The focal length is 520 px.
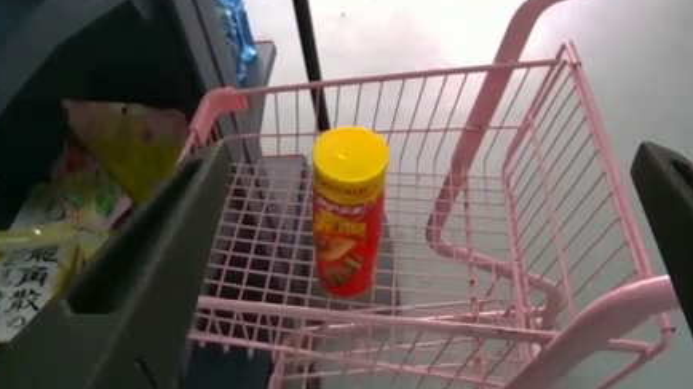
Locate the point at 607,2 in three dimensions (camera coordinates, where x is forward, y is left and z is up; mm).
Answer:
(1873, -977, 719)

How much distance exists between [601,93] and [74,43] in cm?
147.9

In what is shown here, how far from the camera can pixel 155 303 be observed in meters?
0.090

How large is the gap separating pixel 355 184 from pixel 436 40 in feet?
5.217

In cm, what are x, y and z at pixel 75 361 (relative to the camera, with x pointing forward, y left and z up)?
(7.3, 3.5, -2.2)

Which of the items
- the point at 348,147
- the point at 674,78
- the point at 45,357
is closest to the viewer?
the point at 45,357

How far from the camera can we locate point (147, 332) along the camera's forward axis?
87 millimetres

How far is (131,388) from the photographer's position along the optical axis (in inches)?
3.17

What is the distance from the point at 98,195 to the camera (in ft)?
1.956

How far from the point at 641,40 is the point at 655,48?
0.198 feet

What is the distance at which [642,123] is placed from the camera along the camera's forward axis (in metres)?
1.499

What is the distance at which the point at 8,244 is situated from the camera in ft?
2.436

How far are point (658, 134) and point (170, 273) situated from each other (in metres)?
1.665

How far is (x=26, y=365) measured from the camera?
7.3cm

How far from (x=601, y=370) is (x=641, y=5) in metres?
1.411

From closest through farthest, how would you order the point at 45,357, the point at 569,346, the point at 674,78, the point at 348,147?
the point at 45,357
the point at 569,346
the point at 348,147
the point at 674,78

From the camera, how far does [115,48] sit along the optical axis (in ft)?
2.018

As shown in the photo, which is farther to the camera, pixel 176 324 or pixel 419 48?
pixel 419 48

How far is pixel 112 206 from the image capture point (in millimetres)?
578

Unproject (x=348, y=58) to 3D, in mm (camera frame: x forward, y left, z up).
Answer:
(1878, -13, 489)

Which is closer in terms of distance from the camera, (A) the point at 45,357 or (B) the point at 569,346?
(A) the point at 45,357

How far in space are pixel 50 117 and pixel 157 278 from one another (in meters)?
0.729

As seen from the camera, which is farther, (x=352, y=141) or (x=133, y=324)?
(x=352, y=141)
